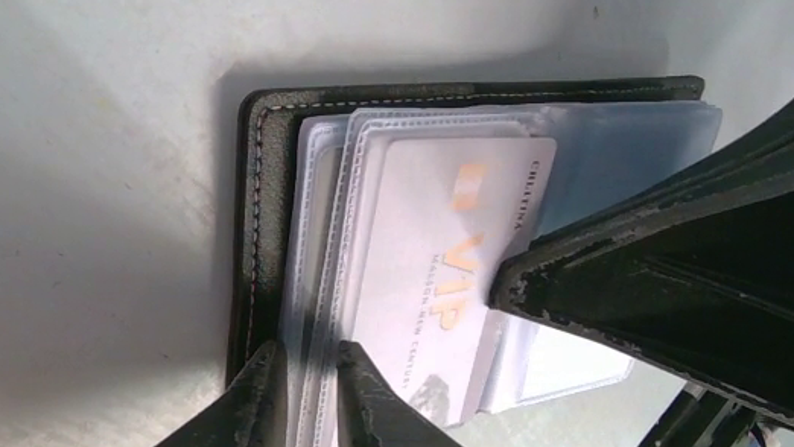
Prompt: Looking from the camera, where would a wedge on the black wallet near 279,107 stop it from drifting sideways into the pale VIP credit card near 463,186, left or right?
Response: right

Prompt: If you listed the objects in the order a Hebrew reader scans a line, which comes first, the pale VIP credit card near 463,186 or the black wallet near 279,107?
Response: the pale VIP credit card

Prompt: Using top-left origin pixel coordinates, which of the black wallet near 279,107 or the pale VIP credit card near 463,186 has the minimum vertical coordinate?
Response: the black wallet

